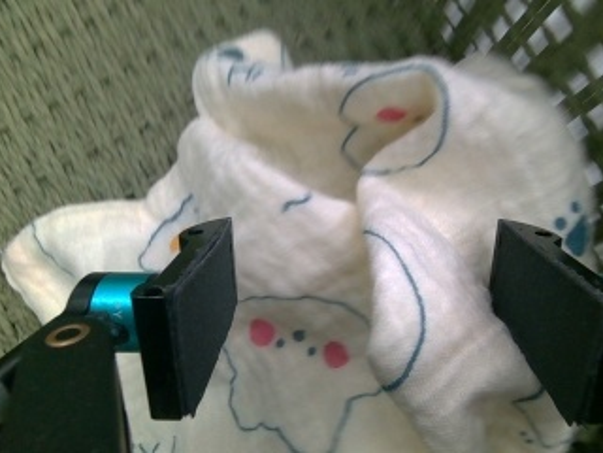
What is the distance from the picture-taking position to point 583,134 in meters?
0.102

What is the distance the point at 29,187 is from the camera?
0.163 meters

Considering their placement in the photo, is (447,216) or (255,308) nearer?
(447,216)

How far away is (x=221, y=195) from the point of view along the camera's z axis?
126 mm

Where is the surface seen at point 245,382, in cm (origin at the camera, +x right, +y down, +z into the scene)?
(-1.8, 5.1, 13.6)

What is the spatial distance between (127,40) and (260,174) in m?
0.099

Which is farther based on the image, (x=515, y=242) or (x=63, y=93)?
(x=63, y=93)

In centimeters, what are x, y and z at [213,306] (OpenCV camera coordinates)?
(-1.8, 1.7, 8.6)

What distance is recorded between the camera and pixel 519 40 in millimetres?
108

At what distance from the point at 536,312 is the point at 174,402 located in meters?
0.070

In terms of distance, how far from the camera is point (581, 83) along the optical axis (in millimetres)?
102

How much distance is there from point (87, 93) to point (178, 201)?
6.5cm

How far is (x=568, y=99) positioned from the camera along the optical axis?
10.2 cm

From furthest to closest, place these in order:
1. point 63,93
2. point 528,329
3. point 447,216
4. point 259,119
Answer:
1. point 63,93
2. point 259,119
3. point 447,216
4. point 528,329

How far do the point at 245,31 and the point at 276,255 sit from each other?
9.9cm

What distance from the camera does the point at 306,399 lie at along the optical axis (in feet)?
0.406

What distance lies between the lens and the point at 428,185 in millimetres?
104

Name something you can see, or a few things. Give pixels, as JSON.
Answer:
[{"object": "cloth", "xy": [338, 263]}]
